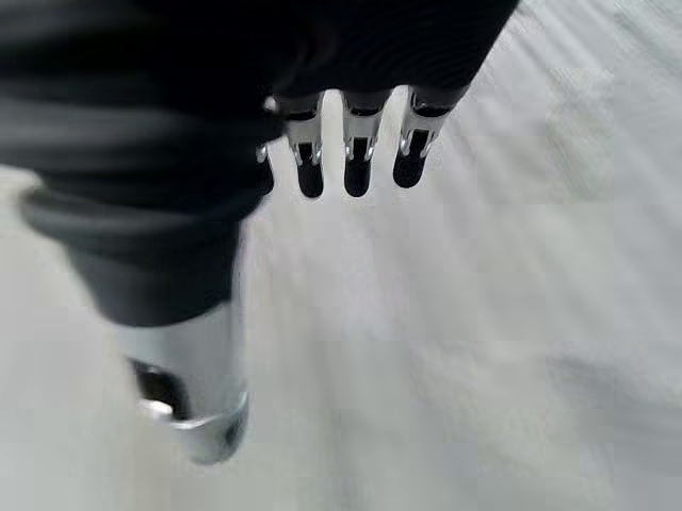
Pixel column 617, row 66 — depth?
That's 73.2 cm.

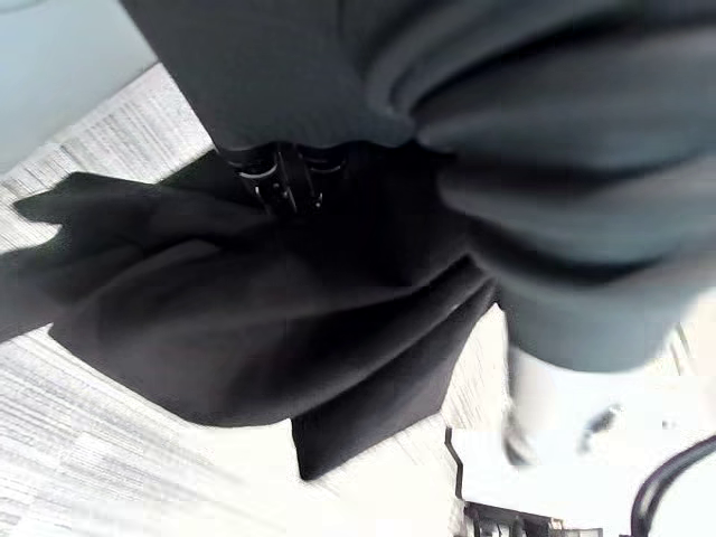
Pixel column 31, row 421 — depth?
That's 41.6 cm.

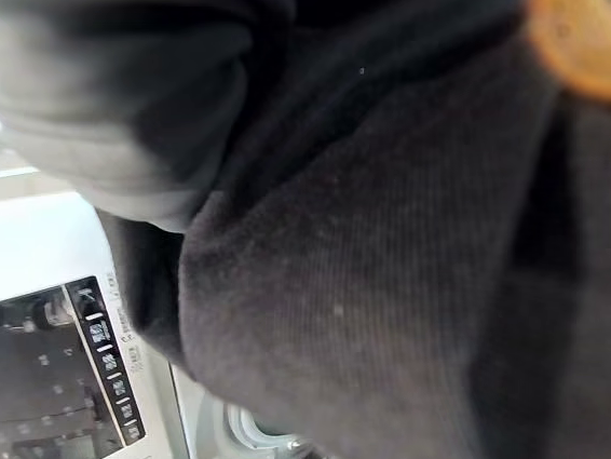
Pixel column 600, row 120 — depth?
That's 4.7 cm.

